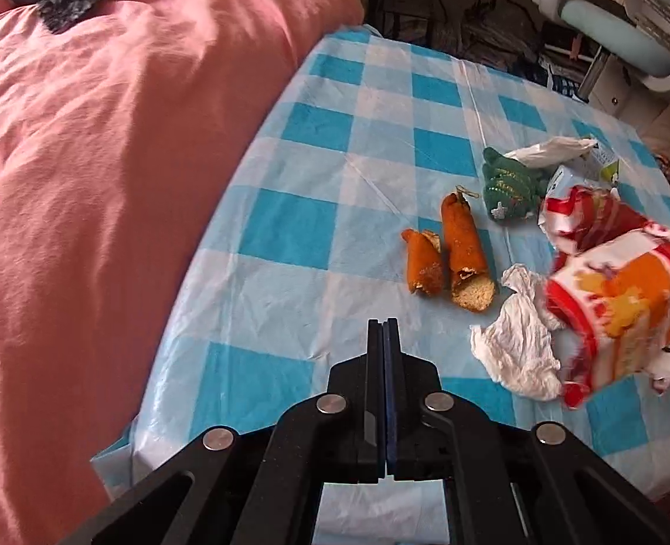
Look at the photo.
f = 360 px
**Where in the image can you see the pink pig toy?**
Pink pig toy not found.

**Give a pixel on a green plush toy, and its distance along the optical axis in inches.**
509,187, 9.4 in

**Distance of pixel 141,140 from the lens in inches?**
8.2

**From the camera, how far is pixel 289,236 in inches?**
8.8

